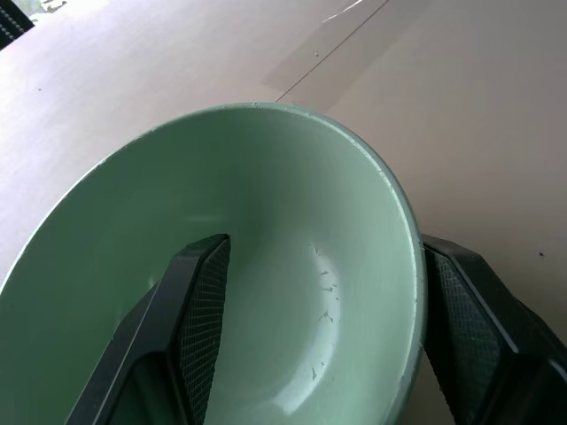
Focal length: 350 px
How far does the camera sit from the surface at (x=50, y=84) (metres)?
Answer: 0.372
Of the surface at (x=180, y=316) and the surface at (x=532, y=261), which is a longer way from the camera?
Answer: surface at (x=532, y=261)
How far into the scene is the surface at (x=435, y=13), counting from the camera (metres)?
Answer: 0.210
Depth estimate for the surface at (x=70, y=104), please. (Unit: metres)
Answer: 0.327
